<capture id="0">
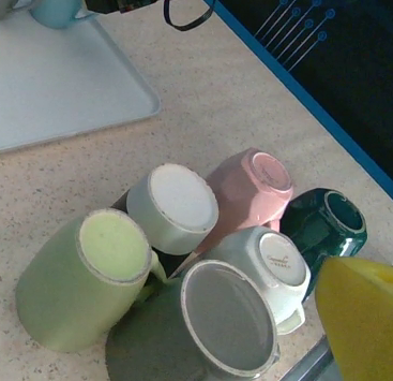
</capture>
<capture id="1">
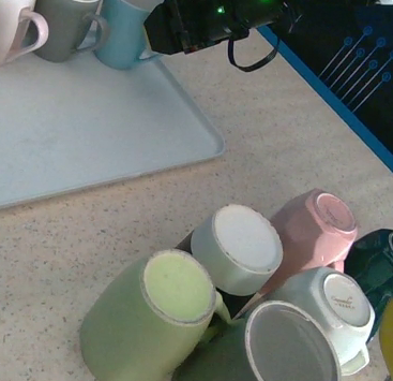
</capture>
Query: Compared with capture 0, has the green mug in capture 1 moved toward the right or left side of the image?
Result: right
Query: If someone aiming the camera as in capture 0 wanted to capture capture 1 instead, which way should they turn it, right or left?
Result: left
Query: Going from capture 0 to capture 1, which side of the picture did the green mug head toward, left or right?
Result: right
